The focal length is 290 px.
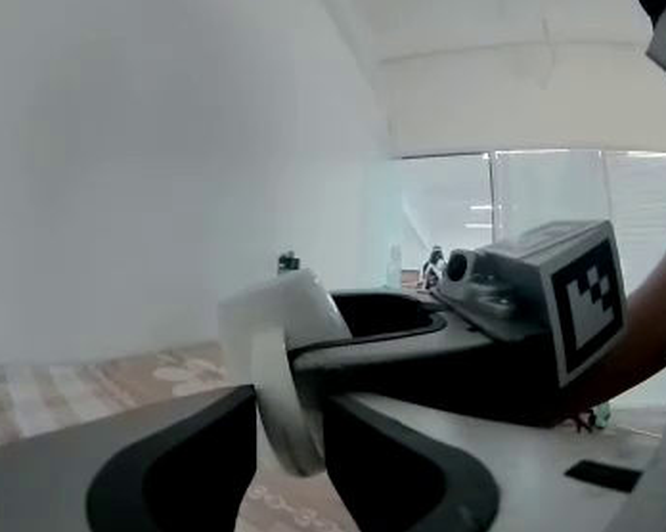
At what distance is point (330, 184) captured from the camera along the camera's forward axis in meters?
1.333

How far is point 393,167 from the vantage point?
2592 millimetres

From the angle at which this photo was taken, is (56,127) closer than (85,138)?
Yes

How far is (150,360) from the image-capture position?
50.1cm

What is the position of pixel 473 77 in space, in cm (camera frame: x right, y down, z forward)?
(141.2, -178.3, 236.0)

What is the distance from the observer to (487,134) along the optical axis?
8.142 feet

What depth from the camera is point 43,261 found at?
1.108ft

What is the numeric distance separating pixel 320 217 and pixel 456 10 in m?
2.377

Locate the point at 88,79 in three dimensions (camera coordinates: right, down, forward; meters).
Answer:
(-0.442, -0.342, 0.353)

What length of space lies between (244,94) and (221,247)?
47.7 centimetres

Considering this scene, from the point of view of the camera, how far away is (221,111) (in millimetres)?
682

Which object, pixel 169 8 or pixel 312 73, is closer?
pixel 169 8

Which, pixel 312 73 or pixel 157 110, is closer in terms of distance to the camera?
pixel 157 110

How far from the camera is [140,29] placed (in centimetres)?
41.9

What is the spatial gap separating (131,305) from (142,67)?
1.682 ft

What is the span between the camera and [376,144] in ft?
6.693

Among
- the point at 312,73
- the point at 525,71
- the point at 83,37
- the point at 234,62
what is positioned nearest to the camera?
the point at 83,37

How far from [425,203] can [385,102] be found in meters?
1.087

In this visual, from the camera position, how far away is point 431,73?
8.055 feet

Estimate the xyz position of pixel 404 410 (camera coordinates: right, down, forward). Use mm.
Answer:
(22, 44, 83)

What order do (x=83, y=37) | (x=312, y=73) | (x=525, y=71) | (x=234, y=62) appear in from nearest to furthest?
(x=83, y=37) → (x=234, y=62) → (x=312, y=73) → (x=525, y=71)

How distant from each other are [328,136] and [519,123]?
2229 mm

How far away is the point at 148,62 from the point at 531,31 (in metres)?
3.205
